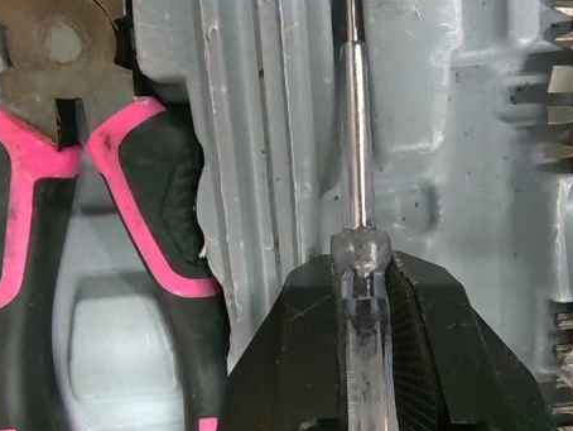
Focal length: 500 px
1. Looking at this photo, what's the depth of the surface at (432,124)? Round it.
0.10 meters.
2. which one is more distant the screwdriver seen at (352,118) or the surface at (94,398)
The surface at (94,398).
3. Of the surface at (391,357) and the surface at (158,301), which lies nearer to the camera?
The surface at (391,357).
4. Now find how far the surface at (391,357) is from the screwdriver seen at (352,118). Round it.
0.05 meters.
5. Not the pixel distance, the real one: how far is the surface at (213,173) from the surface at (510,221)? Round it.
0.07 meters.
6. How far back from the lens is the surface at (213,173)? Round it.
0.11 meters.
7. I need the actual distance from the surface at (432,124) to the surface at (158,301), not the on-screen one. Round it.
0.07 meters.
